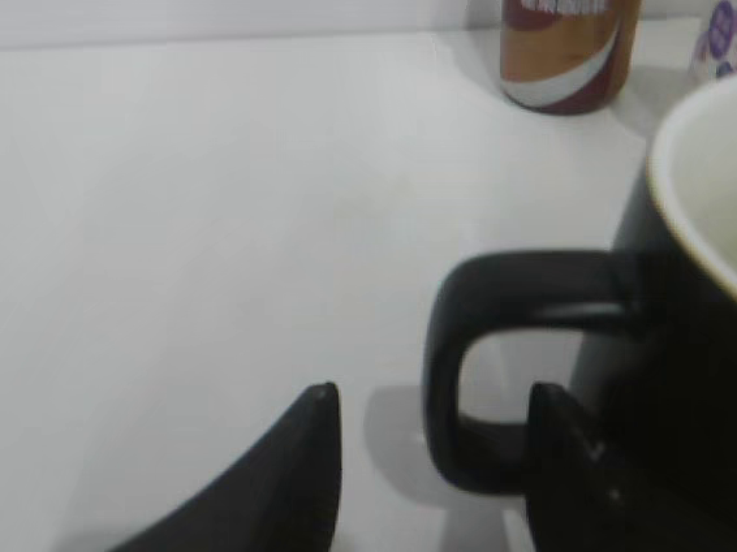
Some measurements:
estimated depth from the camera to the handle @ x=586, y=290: 94 millimeters
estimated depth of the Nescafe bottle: 249 millimeters
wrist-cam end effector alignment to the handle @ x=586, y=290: Right by 22 millimeters, up by 38 millimeters
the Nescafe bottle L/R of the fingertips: Right
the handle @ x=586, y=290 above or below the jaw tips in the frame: Above
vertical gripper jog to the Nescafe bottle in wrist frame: Up by 68 millimeters
